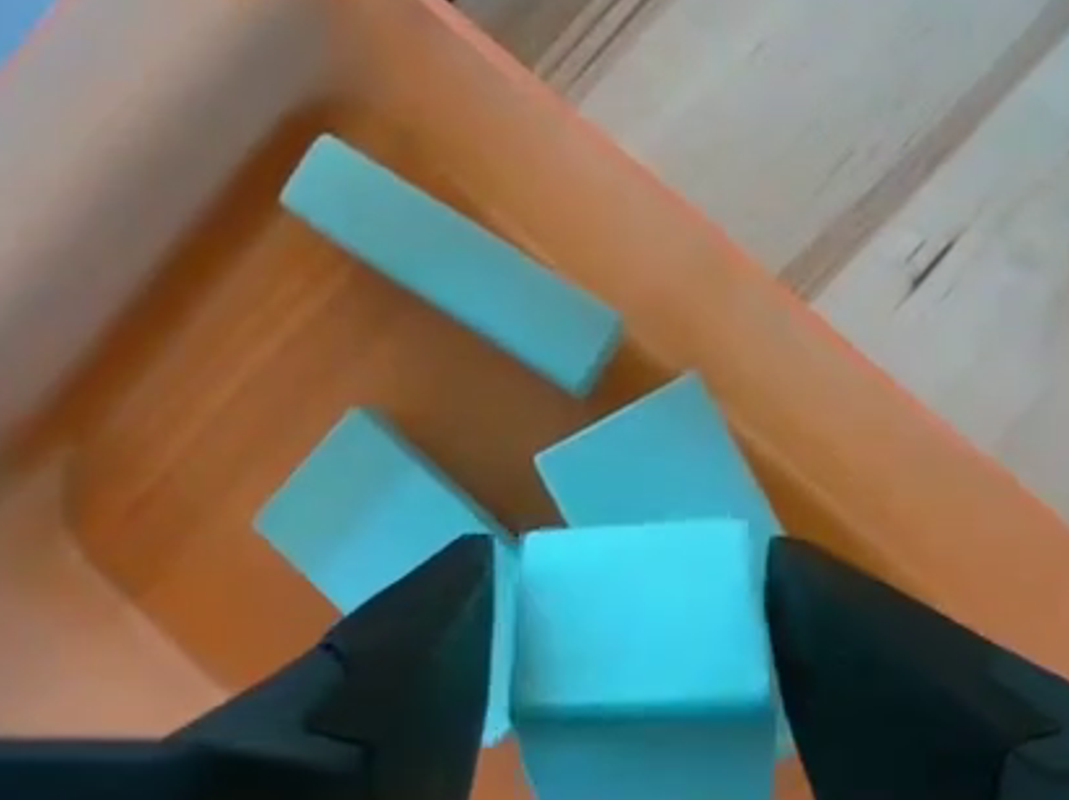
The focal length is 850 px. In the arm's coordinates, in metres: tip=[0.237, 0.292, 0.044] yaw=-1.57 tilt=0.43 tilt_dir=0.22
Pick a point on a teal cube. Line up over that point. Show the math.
Teal cube: at (637, 647)
Spot straight below the gripper: (644, 579)
Gap right in the image: about -0.001 m
Gap up in the image: about -0.006 m
Image right, in the arm's axes = (cos(yaw), sin(yaw)) = (cos(-1.57), sin(-1.57)) = (0.001, -1.000)
Image up, in the arm's axes = (-sin(yaw), cos(yaw)) = (1.000, 0.001)
Move = gap right * image right + gap up * image up = -0.001 * (0.001, -1.000) + (-0.006) * (1.000, 0.001) = (-0.006, 0.001) m
New position = tip + move = (0.237, 0.292) + (-0.006, 0.001) = (0.231, 0.293) m
Distance to move = sqrt((-0.006)^2 + 0.001^2) = 0.006 m
Already lined up (within 0.02 m)? 0.006 < 0.02, so yes
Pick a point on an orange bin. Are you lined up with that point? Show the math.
Orange bin: at (40, 295)
Spot straight below the gripper: (644, 579)
Gap right in the image: about -0.101 m
Gap up in the image: about 0.044 m
Image right, in the arm's axes = (cos(yaw), sin(yaw)) = (cos(-1.57), sin(-1.57)) = (0.001, -1.000)
Image up, in the arm's axes = (-sin(yaw), cos(yaw)) = (1.000, 0.001)
Move = gap right * image right + gap up * image up = -0.101 * (0.001, -1.000) + 0.044 * (1.000, 0.001) = (0.044, 0.101) m
New position = tip + move = (0.237, 0.292) + (0.044, 0.101) = (0.281, 0.393) m
Distance to move = sqrt(0.044^2 + 0.101^2) = 0.110 m
Lined up (within 0.02 m)? 0.110 >= 0.02, so no
